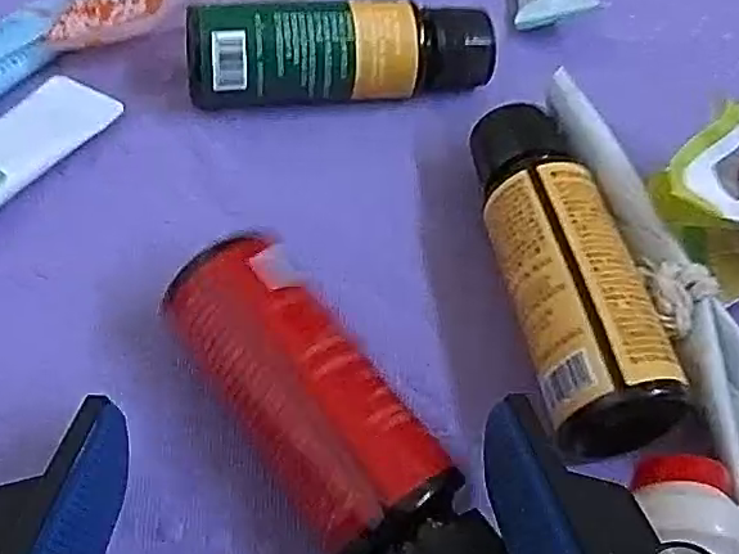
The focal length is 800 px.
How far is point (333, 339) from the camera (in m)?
0.118
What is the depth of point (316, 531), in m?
0.110
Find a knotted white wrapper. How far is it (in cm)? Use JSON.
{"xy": [692, 314], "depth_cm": 13.0}
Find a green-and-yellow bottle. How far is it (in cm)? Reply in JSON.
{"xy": [333, 49], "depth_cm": 16.7}
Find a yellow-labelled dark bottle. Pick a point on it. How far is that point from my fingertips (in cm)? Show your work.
Where the fingertips would meet: pixel (310, 426), depth ≈ 13.1 cm
Yellow-labelled dark bottle: pixel (577, 273), depth ≈ 12.8 cm
Ahead = object depth - fingertip depth = 12.8 - 13.1 = -0.3 cm
Right of the fingertips ≈ 4.5 cm
Down from the fingertips ≈ -2.6 cm
Total distance = √(ahead² + right² + down²) = √((-0.3)² + 4.5² + (-2.6)²) = 5.2 cm
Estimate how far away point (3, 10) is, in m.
0.202
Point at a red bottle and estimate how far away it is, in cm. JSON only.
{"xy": [306, 401], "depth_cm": 11.2}
